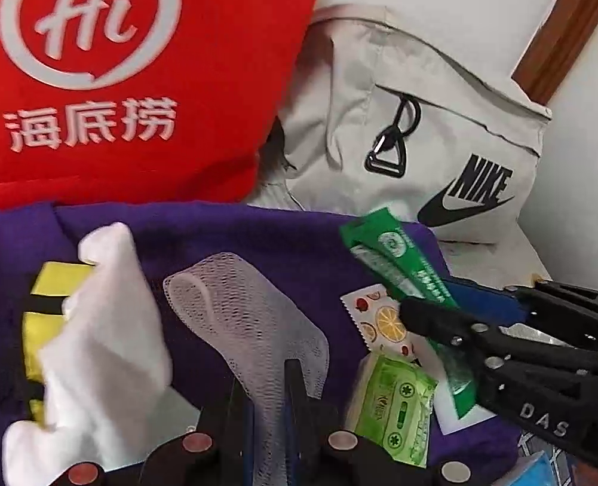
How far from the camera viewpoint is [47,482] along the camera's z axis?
80 millimetres

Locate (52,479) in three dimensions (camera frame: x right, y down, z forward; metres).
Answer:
(-0.080, 0.077, 0.082)

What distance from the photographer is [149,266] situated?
22.1 centimetres

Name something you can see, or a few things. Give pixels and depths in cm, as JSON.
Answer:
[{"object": "red non-woven restaurant tote bag", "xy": [105, 41], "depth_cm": 13.6}]

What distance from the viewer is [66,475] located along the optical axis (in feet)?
0.180

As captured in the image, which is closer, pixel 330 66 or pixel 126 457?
pixel 126 457

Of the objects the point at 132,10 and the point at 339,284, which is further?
the point at 339,284

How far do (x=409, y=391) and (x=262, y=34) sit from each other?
0.216m

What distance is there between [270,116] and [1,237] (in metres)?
0.182

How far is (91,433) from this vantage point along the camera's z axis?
97mm

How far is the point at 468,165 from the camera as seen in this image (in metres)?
0.289

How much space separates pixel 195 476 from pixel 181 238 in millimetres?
180

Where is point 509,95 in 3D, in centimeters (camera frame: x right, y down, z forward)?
(20.5, -14.6, 29.2)

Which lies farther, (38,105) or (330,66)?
(330,66)

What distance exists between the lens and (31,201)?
0.604 ft

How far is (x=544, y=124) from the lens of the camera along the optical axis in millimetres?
356

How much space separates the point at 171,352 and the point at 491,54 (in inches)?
22.20

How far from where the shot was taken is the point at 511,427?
20.2cm
